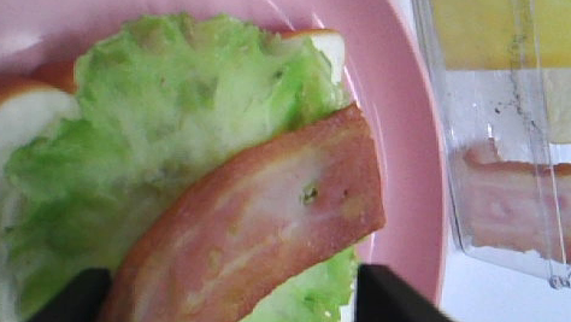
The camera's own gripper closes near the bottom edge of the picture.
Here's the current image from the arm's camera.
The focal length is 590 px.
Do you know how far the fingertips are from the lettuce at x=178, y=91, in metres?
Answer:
0.059 m
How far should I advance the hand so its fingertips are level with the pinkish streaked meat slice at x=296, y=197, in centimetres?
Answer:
5.5 cm
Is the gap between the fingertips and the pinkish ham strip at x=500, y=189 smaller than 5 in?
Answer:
no
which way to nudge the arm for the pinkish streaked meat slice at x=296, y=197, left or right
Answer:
right
